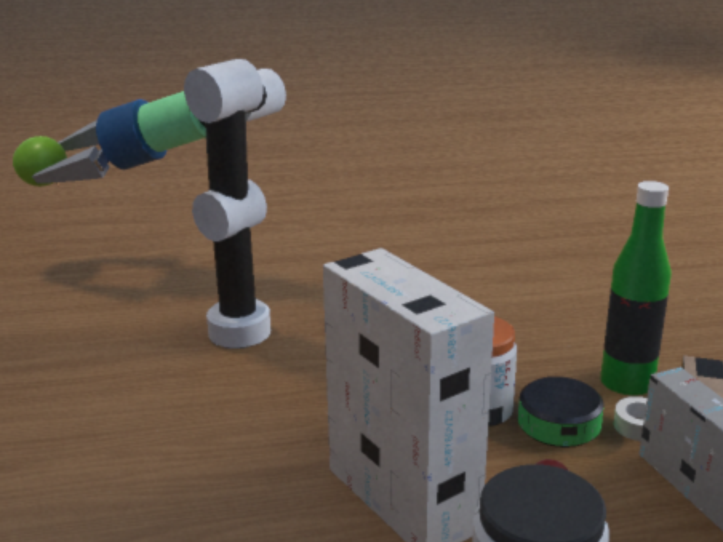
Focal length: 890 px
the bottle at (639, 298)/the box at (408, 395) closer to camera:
box
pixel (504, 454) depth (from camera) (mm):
867
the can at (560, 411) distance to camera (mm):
871
